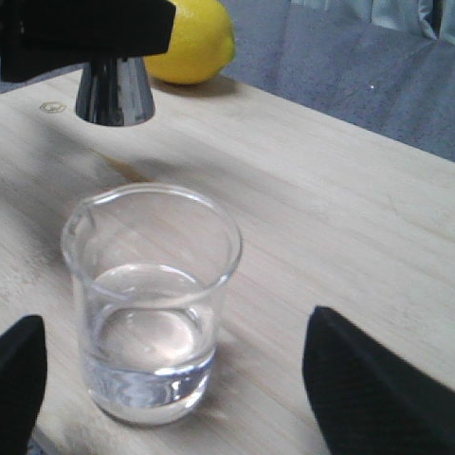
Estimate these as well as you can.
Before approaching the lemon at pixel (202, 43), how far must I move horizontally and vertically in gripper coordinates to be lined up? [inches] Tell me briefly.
Shift 0.7 inches right and 2.8 inches up.
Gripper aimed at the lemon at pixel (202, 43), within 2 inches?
no
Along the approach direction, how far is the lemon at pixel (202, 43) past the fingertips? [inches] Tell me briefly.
I'd say 9.4 inches.
